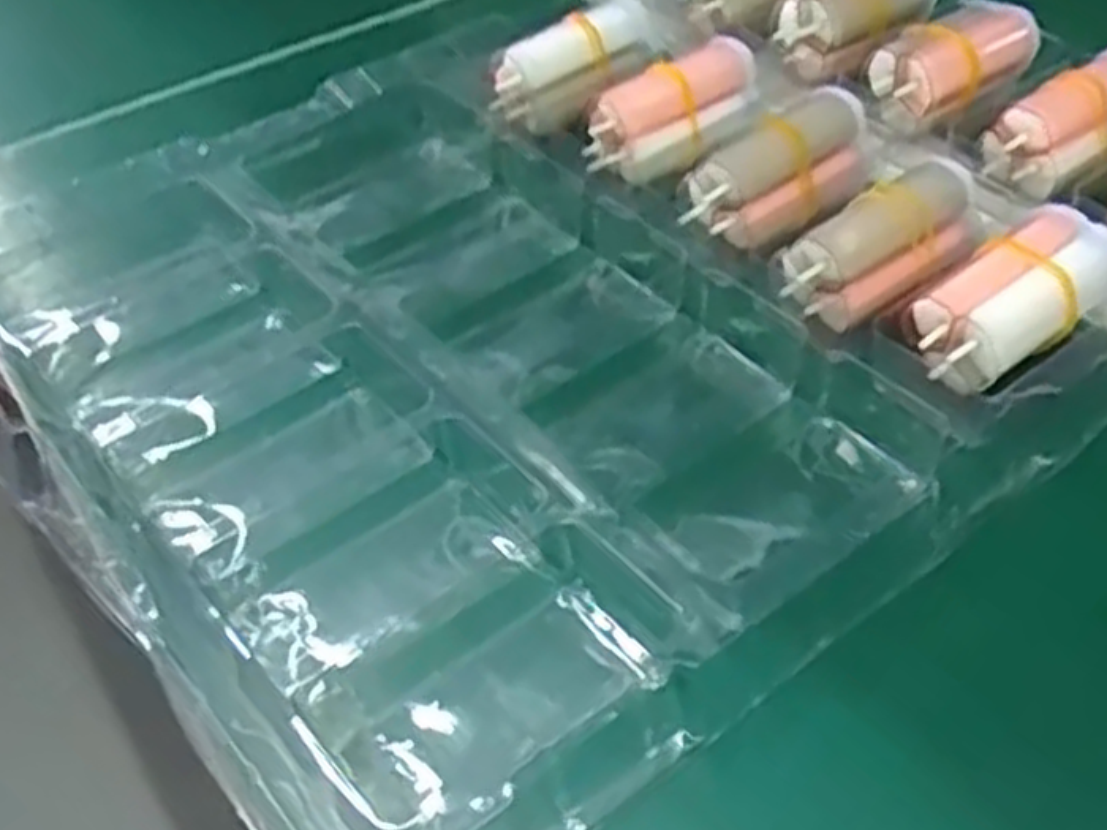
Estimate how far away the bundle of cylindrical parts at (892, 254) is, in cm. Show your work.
Endpoints: (782, 296), (964, 169)
Actual size ≈ 7.0 cm
Apparent size = √((964 − 782)² + (296 − 169)²) = 222 px
Focal length ≈ 1160 px
Distance = focal length × actual size / apparent size = 1160 × 7.0 / 222 = 36.6 cm
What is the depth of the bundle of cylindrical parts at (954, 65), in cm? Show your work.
Endpoints: (882, 117), (1031, 12)
Actual size ≈ 6.8 cm
Apparent size = √((1031 − 882)² + (117 − 12)²) = 182 px
Distance = focal length × actual size / apparent size = 1160 × 6.8 / 182 = 43.3 cm
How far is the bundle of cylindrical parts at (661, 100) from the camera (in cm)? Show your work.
Endpoints: (589, 164), (756, 71)
Actual size ≈ 6.9 cm
Apparent size = √((756 − 589)² + (164 − 71)²) = 191 px
Distance = focal length × actual size / apparent size = 1160 × 6.9 / 191 = 41.9 cm
